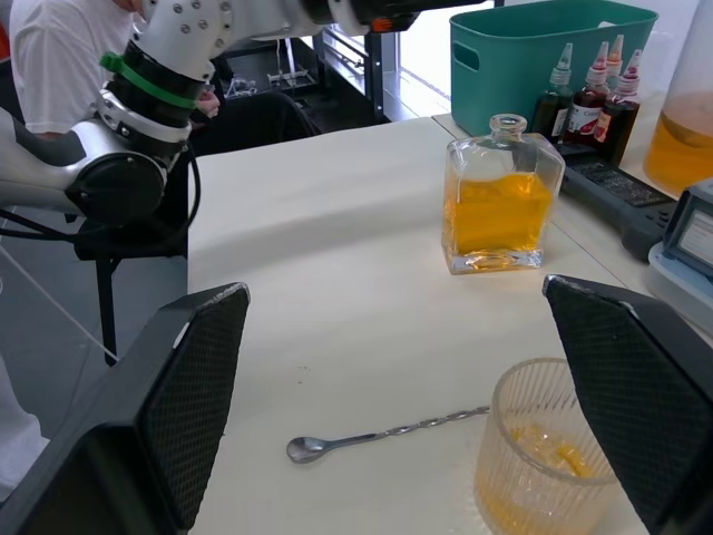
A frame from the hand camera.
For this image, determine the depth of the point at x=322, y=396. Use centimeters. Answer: Depth: 32.5cm.
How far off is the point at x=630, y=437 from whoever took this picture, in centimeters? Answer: 7.3cm from the camera.
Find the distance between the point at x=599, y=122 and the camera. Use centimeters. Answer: Close to 52.1cm.
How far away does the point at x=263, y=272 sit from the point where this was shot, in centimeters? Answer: 43.8cm from the camera.
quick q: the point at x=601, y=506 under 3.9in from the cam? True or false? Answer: False.
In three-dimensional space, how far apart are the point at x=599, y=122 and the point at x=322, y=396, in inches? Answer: 18.2in
